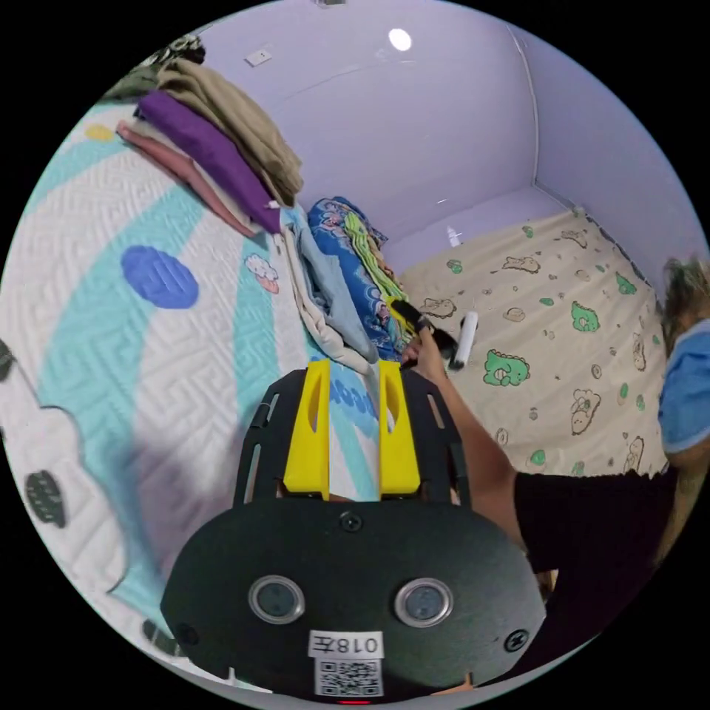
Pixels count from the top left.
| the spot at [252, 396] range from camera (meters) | 0.19 |
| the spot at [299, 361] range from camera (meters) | 0.32 |
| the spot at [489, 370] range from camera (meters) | 0.99 |
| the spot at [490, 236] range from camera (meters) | 1.26 |
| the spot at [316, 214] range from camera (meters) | 1.11 |
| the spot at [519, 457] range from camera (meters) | 0.83 |
